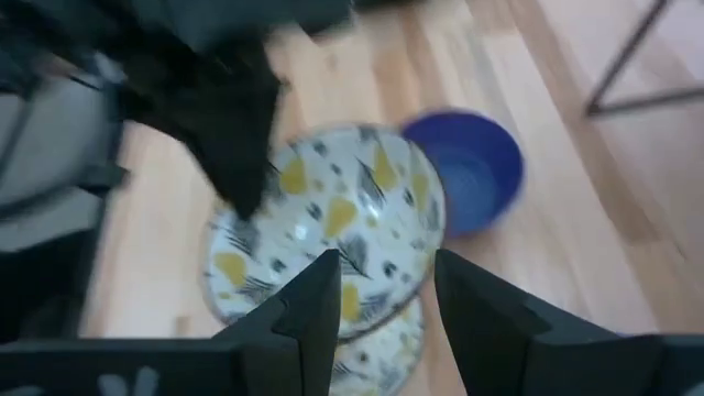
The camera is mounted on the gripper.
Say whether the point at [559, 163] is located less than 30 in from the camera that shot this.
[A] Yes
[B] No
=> A
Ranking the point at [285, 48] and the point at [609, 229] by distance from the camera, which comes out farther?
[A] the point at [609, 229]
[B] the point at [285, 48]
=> B
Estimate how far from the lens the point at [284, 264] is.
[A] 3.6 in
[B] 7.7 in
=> B
